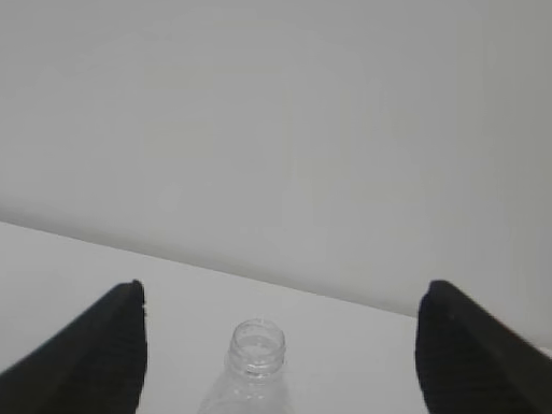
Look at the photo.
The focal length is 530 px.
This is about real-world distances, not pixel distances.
(1) How much is the distance from the point at [251, 258] to the point at [366, 185]? Tell me briefly.
Solution: Somewhere around 16.8cm.
(2) Tell me if the point at [272, 30] is beyond 100cm from the camera.
Solution: no
(3) Answer this for the image: the point at [75, 373] closer to the camera than the point at [492, 122]?
Solution: yes
(4) Depth reading at the point at [303, 152]? Answer in a sentence.
Solution: The camera is 55.2cm from the point at [303, 152].
